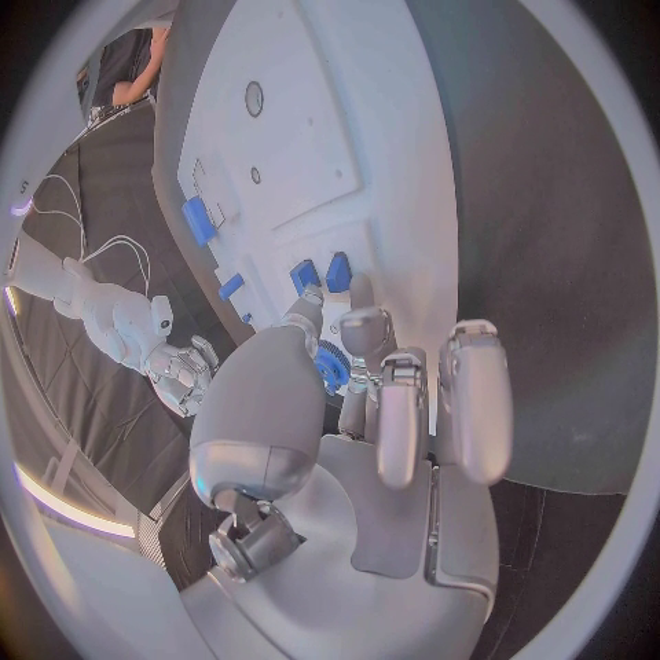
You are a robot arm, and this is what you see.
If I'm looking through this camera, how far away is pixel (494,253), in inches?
3.1 in

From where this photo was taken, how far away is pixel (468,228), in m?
0.081 m

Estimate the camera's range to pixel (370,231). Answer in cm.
11.4 cm

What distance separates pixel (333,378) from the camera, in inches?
9.1 in

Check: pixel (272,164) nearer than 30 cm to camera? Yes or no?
Yes

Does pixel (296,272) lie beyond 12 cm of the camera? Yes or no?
Yes

